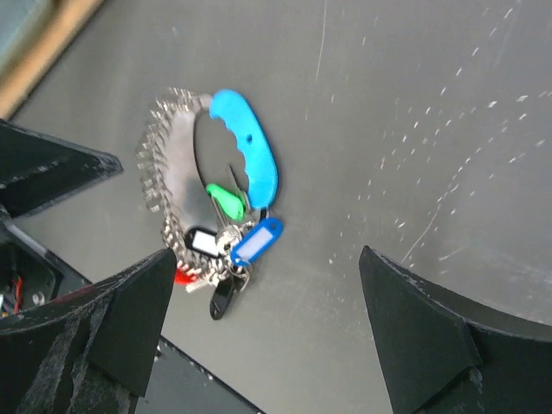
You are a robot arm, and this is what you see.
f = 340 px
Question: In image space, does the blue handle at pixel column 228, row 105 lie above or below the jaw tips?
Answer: The blue handle at pixel column 228, row 105 appears above the jaw tips in the shot.

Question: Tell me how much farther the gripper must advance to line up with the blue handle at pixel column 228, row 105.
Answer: Something like 18.3 cm.

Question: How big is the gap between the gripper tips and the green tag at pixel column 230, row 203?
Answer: I estimate 14.6 cm.

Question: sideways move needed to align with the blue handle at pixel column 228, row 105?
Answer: It's 3.7 cm to the left.

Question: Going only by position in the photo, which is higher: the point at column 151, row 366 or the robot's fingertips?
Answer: In the photo, the robot's fingertips appear higher than the point at column 151, row 366.

